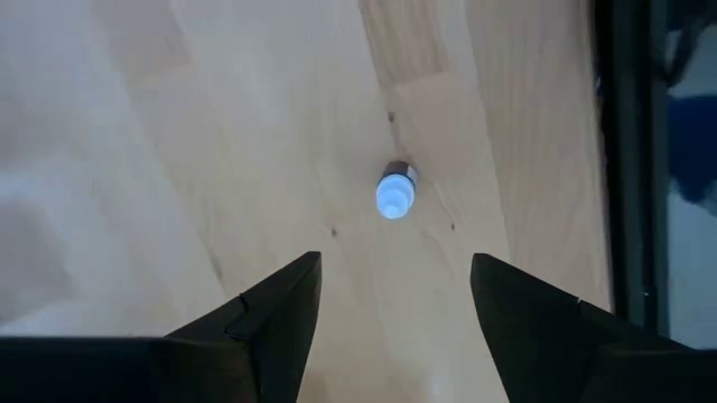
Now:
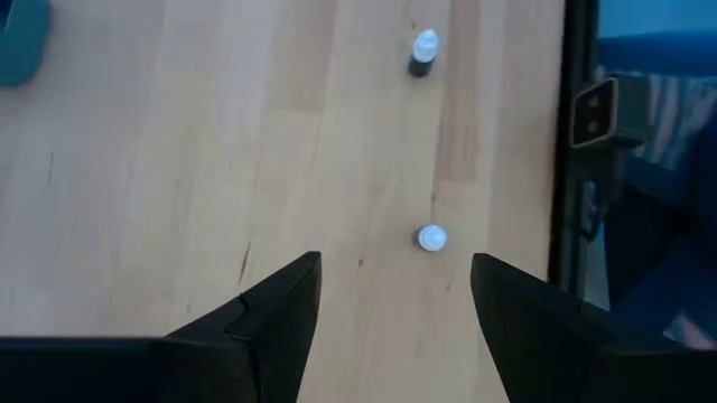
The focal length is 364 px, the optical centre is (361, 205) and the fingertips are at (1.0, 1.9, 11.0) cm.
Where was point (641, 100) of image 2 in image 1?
out of view
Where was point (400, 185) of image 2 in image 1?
[336, 117]
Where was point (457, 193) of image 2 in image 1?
[422, 94]
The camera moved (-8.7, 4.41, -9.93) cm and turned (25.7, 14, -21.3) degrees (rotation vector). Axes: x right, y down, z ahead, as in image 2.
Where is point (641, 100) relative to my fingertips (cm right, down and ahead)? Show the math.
In image 1: out of view, so can't triangulate
Depth ≈ 23.7 cm
Right of the camera ≈ 18.5 cm
Down from the camera ≈ -6.9 cm
From the fingertips = (right, down, depth) − fingertips = (18.5, -6.9, 23.7) − (1.0, 1.9, 11.0) = (17.5, -8.8, 12.7) cm
If I closed now, would that point be between the fingertips? no
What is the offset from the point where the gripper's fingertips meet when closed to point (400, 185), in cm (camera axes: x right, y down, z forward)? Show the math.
In image 1: (336, 117)
Lens distortion: small
Without the rotation = (336, 117) rotated by (-25.7, -14, 21.3) degrees = (249, 259)
Shift in x = 249 − 400 = -151 px
Pixels from centre = 249 − 361 = -112 px
Depth = (focal length × move right − pixels from centre × move ahead) ÷ shift = (364 × (-8.7) − (-112) × (-9.93)) ÷ (-151) = (-3166.8 − 1112.16) ÷ (-151) = -4278.96 ÷ (-151) = 28.3 cm
Right of the camera = (x − centre x) × depth ÷ focal length = (400 − 361) × 28.3 ÷ 364 = 3.0 cm
Down from the camera = (y − centre y) × depth ÷ focal length = (185 − 205) × 28.3 ÷ 364 = -1.6 cm
From the fingertips = (right, down, depth) − fingertips = (3.0, -1.6, 28.3) − (1.0, 1.9, 11.0) = (2.0, -3.5, 17.3) cm
If I closed now, would that point be between the fingertips? no
